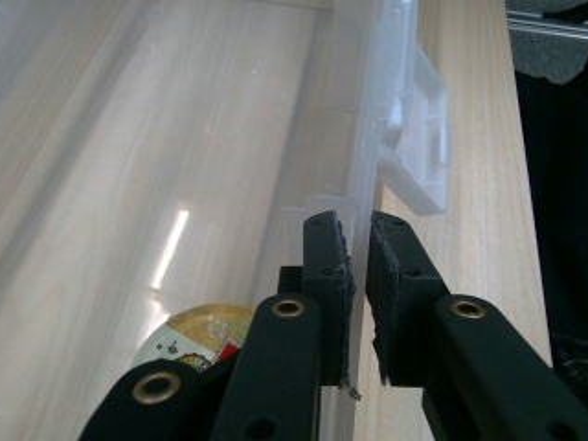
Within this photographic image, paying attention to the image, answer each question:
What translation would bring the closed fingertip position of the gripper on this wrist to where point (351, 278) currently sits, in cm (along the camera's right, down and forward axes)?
(-0.4, 0.7, -2.2)

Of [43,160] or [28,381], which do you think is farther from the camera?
[43,160]

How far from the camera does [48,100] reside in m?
0.254

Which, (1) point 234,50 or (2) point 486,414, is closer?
(2) point 486,414

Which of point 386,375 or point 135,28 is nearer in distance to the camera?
point 386,375

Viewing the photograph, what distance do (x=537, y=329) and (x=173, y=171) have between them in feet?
0.675

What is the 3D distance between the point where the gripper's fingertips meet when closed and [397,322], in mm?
38

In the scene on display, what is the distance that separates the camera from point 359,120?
10.1cm

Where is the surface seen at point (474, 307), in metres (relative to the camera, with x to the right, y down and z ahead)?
(0.032, 0.016, 0.069)

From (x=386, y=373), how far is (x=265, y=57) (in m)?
0.237

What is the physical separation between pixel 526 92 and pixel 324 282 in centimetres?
35.2

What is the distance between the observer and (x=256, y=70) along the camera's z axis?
0.860 ft

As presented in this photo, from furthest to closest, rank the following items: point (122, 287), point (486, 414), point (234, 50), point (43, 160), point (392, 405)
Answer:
1. point (234, 50)
2. point (43, 160)
3. point (122, 287)
4. point (392, 405)
5. point (486, 414)

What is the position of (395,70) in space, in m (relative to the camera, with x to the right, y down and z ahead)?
(0.029, -0.042, 0.110)

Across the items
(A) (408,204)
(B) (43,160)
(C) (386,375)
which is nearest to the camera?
(C) (386,375)

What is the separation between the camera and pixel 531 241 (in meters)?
0.204

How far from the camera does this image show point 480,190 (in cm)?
21.9

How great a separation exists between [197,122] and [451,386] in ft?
0.707

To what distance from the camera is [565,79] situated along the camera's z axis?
1.065 metres

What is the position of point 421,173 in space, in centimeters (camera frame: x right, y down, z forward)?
(4.9, -1.8, 15.0)

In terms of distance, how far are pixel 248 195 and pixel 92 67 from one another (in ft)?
0.478

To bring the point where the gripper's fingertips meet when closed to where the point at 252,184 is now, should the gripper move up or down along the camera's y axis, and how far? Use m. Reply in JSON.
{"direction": "up", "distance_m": 0.026}

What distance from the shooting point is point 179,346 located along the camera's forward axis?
159 mm

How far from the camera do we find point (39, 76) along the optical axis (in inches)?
10.36

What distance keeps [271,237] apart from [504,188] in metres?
0.135

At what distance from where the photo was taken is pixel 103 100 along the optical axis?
0.253 meters

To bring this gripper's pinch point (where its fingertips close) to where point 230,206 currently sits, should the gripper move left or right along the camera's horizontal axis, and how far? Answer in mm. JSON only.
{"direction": "left", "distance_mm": 51}
